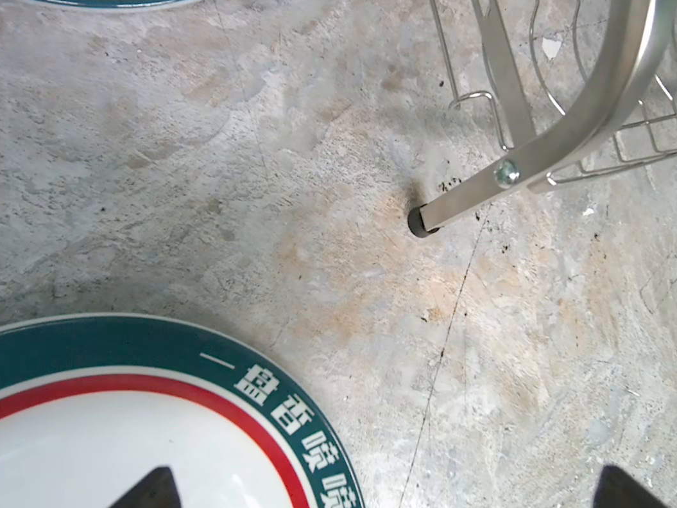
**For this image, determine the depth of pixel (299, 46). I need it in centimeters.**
Pixel (299, 46) sits about 22.3 cm away.

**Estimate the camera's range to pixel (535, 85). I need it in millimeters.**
About 276 mm from the camera.

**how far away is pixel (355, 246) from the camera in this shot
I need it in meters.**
Roughly 0.218 m.

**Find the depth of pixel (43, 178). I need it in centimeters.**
Approximately 18.0 cm.

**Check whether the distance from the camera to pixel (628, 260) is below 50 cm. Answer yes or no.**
yes

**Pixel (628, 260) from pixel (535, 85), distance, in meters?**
The distance is about 0.132 m.

